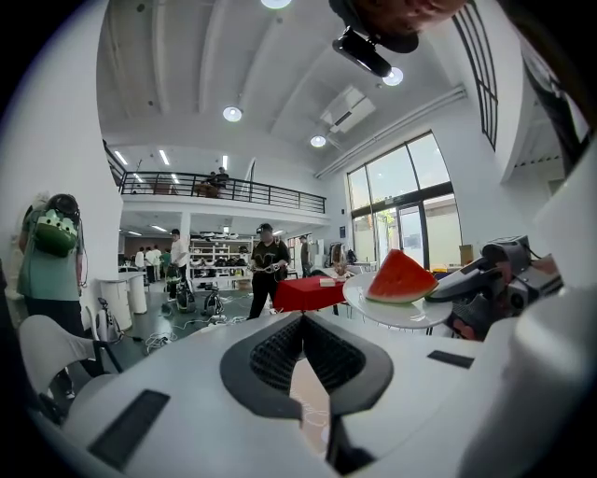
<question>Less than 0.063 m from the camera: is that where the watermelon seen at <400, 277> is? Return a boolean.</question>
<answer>false</answer>
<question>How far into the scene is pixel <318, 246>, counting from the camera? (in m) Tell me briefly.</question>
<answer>Around 5.99 m.</answer>
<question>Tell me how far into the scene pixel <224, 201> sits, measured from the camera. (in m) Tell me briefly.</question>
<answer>Looks like 4.01 m.</answer>
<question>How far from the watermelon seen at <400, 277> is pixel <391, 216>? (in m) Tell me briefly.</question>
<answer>The distance is about 5.04 m.</answer>
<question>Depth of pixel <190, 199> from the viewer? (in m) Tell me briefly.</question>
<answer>Pixel <190, 199> sits about 3.50 m away.</answer>
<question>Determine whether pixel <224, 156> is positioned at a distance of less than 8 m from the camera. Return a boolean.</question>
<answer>true</answer>
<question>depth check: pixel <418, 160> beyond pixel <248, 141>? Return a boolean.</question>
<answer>false</answer>
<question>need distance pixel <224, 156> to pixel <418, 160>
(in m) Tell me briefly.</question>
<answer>Just about 6.75 m.</answer>
